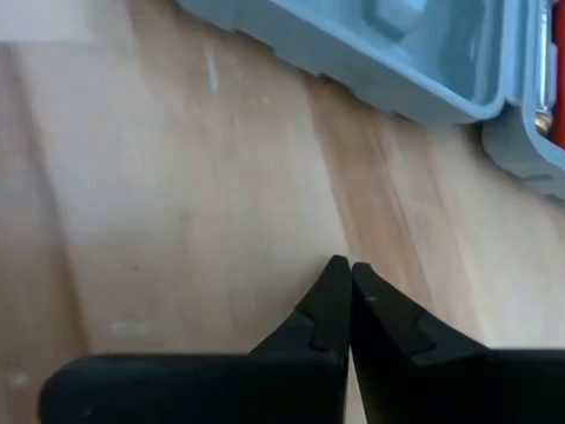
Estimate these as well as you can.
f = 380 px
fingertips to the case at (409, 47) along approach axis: 5 centimeters
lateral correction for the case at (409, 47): right 2 centimeters
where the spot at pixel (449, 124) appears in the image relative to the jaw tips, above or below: above
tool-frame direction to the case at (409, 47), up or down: up
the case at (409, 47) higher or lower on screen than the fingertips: higher
